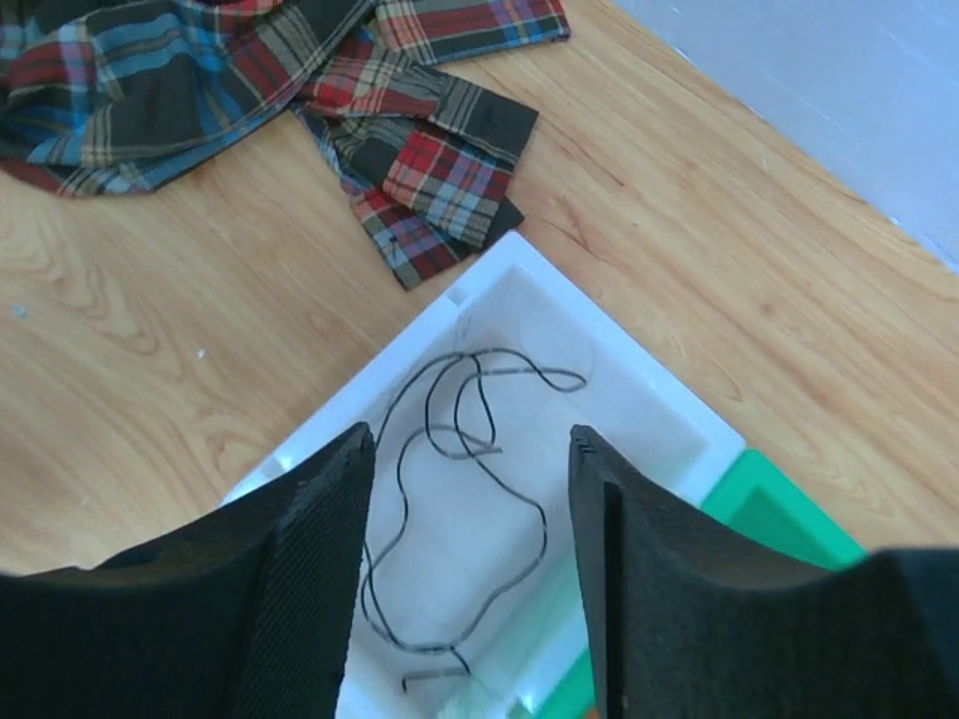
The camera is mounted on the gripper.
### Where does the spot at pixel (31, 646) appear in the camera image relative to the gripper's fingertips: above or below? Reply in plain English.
The spot at pixel (31, 646) appears below the gripper's fingertips in the camera image.

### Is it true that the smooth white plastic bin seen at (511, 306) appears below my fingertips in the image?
No.

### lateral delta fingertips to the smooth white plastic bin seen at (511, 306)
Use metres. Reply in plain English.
0.01 m right, roughly.

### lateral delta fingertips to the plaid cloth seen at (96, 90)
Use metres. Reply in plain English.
0.18 m left, roughly.

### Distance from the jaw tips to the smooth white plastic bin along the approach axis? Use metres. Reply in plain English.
The smooth white plastic bin is 0.11 m ahead.

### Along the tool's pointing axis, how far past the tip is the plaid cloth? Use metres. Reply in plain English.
0.20 m in the pointing direction.

